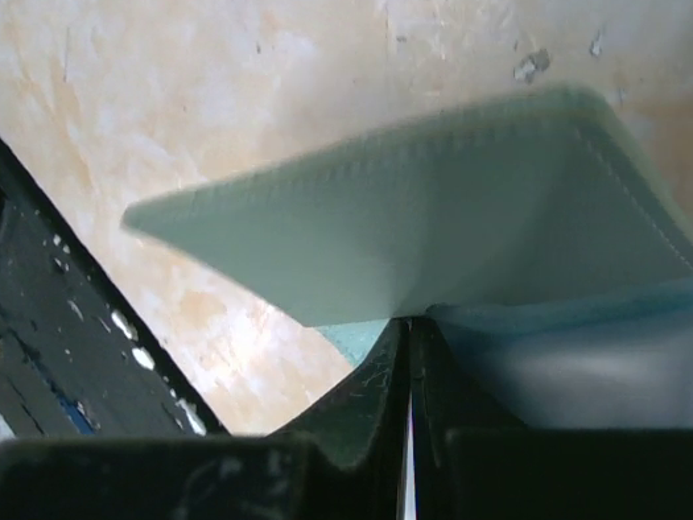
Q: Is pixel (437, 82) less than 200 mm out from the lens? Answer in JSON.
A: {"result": true}
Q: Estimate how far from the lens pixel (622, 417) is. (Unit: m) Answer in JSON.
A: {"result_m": 0.134}
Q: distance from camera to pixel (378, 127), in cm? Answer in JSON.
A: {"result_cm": 15.1}
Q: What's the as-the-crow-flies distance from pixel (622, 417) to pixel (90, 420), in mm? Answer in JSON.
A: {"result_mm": 225}
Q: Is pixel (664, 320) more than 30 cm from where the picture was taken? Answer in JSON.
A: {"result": false}
